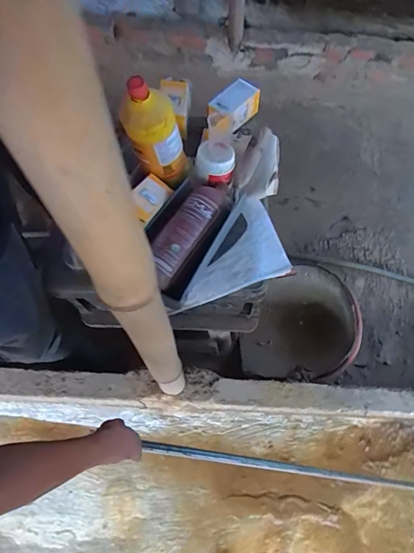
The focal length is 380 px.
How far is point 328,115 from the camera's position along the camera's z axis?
1.85m

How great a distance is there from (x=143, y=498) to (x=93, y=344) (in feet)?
1.65

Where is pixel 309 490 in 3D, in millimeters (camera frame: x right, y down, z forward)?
(328, 684, 1128)

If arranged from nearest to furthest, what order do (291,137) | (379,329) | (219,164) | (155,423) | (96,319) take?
1. (219,164)
2. (96,319)
3. (155,423)
4. (379,329)
5. (291,137)

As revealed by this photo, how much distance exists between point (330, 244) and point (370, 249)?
0.16 m

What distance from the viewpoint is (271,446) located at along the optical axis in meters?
1.20

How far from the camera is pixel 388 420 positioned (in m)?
1.19

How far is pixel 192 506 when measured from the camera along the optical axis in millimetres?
1125

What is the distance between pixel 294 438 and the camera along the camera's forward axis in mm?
1203

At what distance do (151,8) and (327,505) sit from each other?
2.45m

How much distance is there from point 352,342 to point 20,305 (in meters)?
0.94

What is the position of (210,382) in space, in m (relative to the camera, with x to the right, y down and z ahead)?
(0.013, 0.308, 1.065)

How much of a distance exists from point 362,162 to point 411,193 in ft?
0.82

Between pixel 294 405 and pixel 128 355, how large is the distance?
0.56m

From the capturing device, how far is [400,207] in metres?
1.56

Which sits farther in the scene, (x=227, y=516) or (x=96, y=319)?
(x=227, y=516)

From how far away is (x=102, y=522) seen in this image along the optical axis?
110.7 cm

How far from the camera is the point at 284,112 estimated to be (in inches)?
68.75

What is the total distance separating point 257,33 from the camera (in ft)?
5.50

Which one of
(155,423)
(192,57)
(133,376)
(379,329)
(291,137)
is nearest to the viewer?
(133,376)

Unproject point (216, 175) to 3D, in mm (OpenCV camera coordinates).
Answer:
(20, -187, 731)

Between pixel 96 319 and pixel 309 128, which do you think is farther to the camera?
pixel 309 128
